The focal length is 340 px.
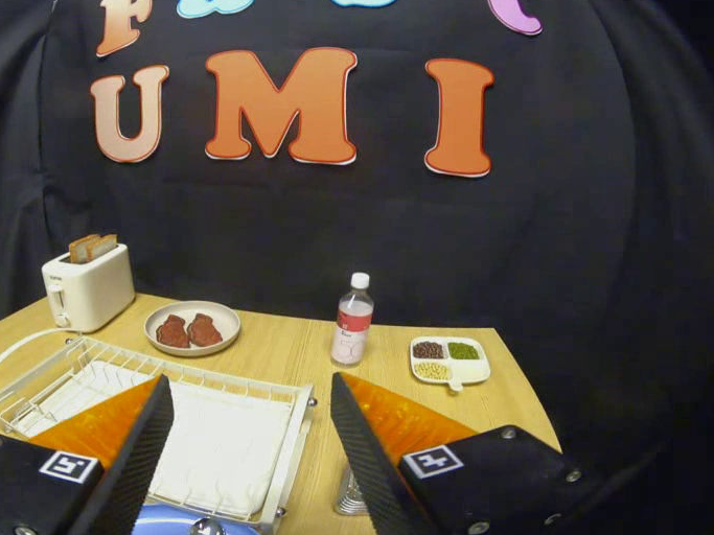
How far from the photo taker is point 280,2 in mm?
533

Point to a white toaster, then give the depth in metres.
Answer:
[87, 288], 0.474 metres

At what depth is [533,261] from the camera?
0.72 meters

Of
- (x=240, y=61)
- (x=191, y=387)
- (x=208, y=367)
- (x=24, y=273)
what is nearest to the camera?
(x=191, y=387)

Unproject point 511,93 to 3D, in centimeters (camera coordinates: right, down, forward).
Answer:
(37.6, -40.2, 60.2)

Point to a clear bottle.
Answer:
(352, 320)

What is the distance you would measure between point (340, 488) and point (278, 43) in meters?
0.89

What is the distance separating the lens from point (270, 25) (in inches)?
21.92

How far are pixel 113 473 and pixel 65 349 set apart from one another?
0.46 m

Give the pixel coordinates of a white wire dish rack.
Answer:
(207, 436)

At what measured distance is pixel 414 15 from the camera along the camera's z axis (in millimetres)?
546

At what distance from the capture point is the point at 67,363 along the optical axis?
39.3 cm

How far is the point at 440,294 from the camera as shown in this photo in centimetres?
76.3

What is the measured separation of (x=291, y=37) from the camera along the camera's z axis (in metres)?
0.57

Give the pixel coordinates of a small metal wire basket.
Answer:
[350, 493]

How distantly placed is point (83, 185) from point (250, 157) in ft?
1.73

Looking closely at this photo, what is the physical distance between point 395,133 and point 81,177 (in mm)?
844

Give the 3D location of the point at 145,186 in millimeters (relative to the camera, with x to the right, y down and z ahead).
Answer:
(-511, -230, 705)

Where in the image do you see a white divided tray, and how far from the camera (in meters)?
(450, 361), 0.583 meters

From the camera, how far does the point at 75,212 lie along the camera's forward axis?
0.72m

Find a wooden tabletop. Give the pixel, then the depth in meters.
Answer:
[290, 352], 0.594 meters

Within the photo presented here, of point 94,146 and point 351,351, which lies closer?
point 351,351

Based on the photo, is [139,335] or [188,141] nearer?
[139,335]
